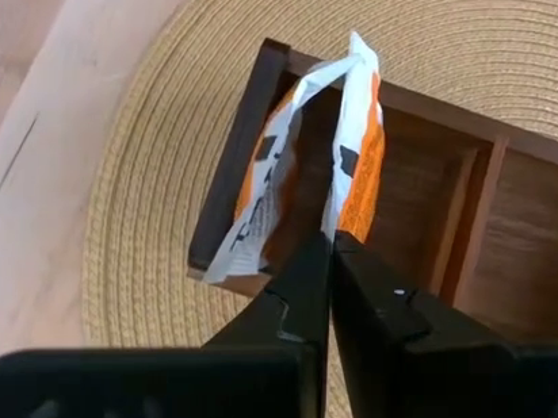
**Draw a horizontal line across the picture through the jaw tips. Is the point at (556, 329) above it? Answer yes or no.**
No

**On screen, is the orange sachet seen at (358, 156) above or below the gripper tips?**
Above

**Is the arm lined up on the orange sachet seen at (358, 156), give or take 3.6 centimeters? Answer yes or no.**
Yes

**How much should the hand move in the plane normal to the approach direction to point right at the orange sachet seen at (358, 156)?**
Right 6 millimeters; up 21 millimeters

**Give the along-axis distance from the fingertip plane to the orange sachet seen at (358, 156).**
17 millimeters

